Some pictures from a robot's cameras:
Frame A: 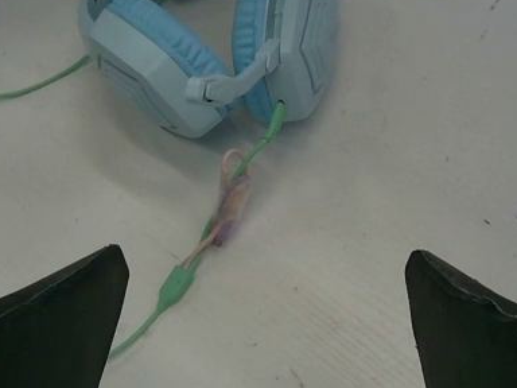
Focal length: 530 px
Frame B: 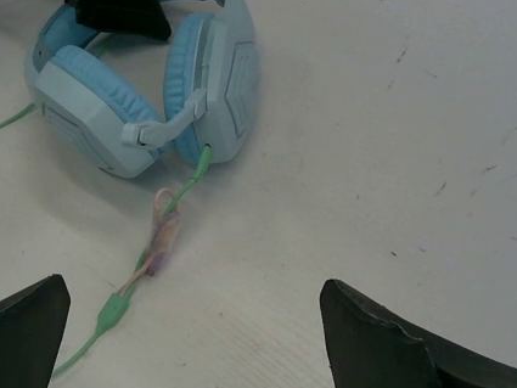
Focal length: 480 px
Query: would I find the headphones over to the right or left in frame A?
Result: left
